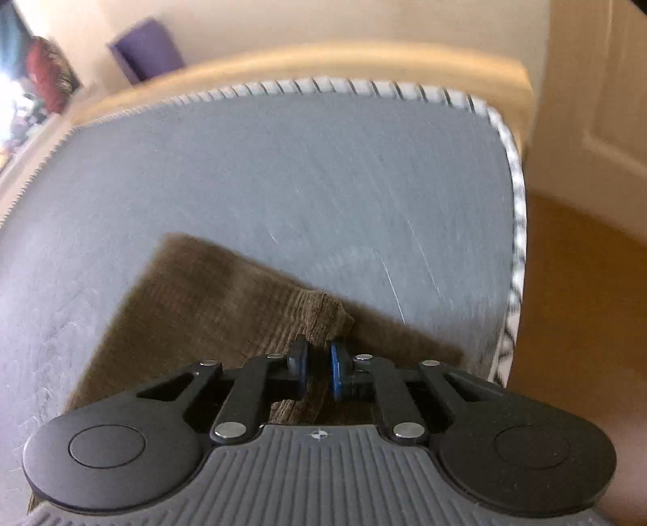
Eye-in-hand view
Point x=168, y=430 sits 5.5cm from the camera.
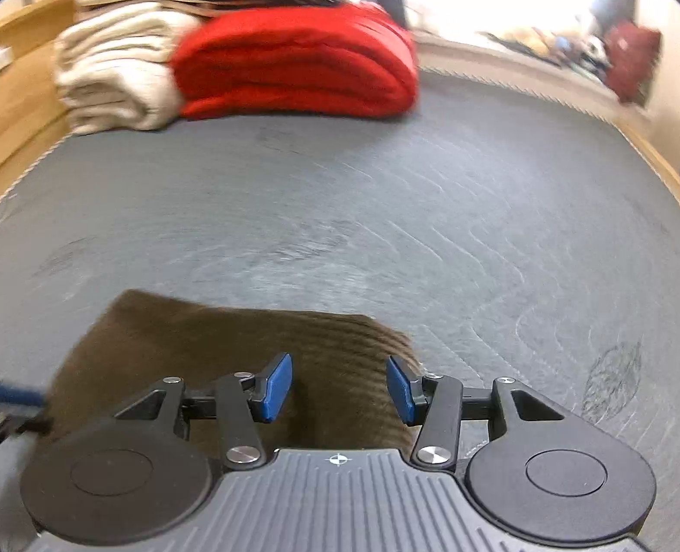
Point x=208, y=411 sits 8.7cm from the camera.
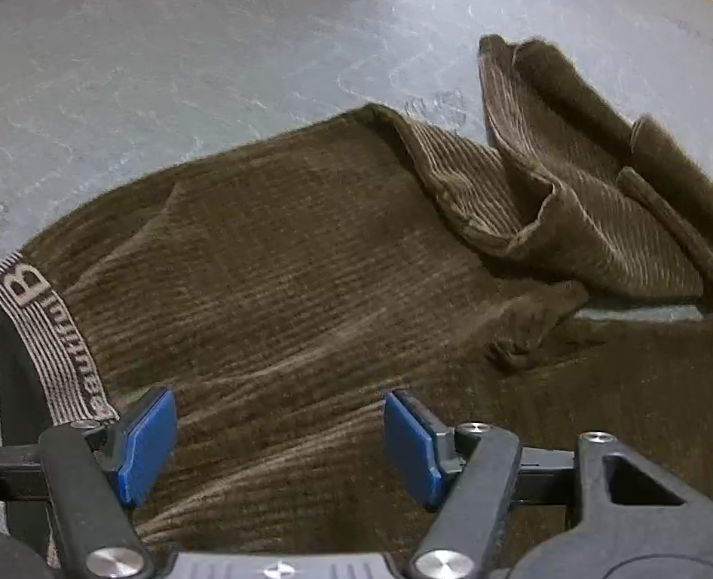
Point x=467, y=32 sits 63.6cm from the camera.
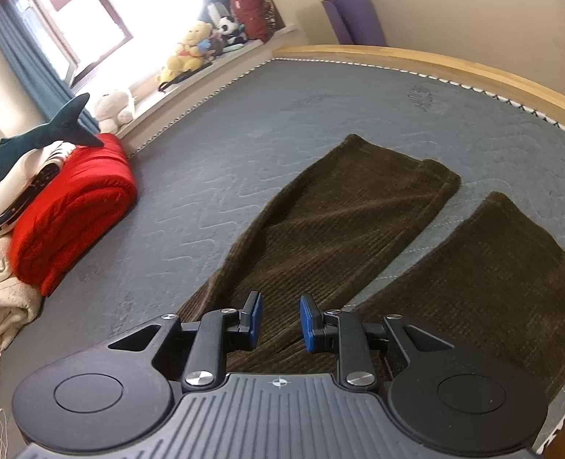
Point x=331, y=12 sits 96.9cm from the camera.
